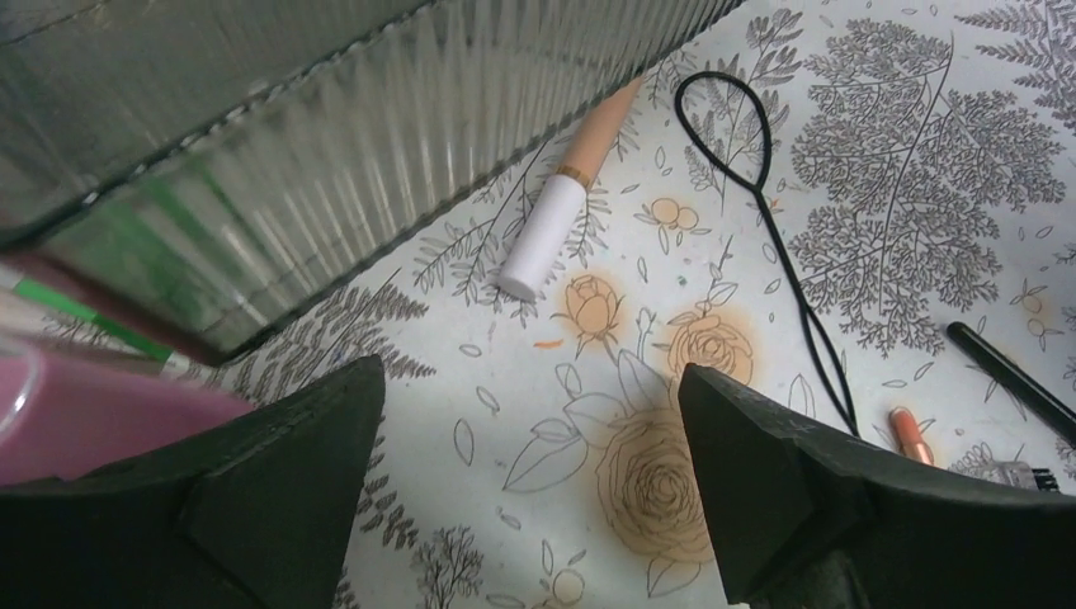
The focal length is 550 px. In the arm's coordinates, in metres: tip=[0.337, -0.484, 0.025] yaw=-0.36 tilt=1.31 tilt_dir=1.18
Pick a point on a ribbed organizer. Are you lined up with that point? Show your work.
Ribbed organizer: pixel (382, 140)
Going straight down, the gripper lands at: (529, 388)
Gap right in the picture ≈ -0.030 m
Gap up in the picture ≈ 0.012 m
Picture right, in the arm's axes = (cos(yaw), sin(yaw)) = (cos(-0.36), sin(-0.36)) = (0.936, -0.352)
Picture up, in the arm's axes = (-sin(yaw), cos(yaw)) = (0.352, 0.936)
Move = gap right × picture right + gap up × picture up = -0.030 × (0.936, -0.352) + 0.012 × (0.352, 0.936) = (-0.024, 0.022) m
Target = tip + move = (0.337, -0.484) + (-0.024, 0.022) = (0.313, -0.462) m
Length of the move = √((-0.024)² + 0.022²) = 0.033 m
Lined up (within 0.02 m)? 0.033 ≥ 0.02, so no
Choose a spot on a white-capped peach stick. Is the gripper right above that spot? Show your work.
White-capped peach stick: pixel (558, 209)
Going straight down, the gripper lands at: (529, 388)
Gap right in the picture ≈ 0.007 m
Gap up in the picture ≈ 0.053 m
Picture right, in the arm's axes = (cos(yaw), sin(yaw)) = (cos(-0.36), sin(-0.36)) = (0.936, -0.352)
Picture up, in the arm's axes = (-sin(yaw), cos(yaw)) = (0.352, 0.936)
Move = gap right × picture right + gap up × picture up = 0.007 × (0.936, -0.352) + 0.053 × (0.352, 0.936) = (0.025, 0.047) m
Target = tip + move = (0.337, -0.484) + (0.025, 0.047) = (0.362, -0.437) m
Length of the move = √(0.025² + 0.047²) = 0.053 m
Lined up (within 0.02 m)? 0.053 ≥ 0.02, so no
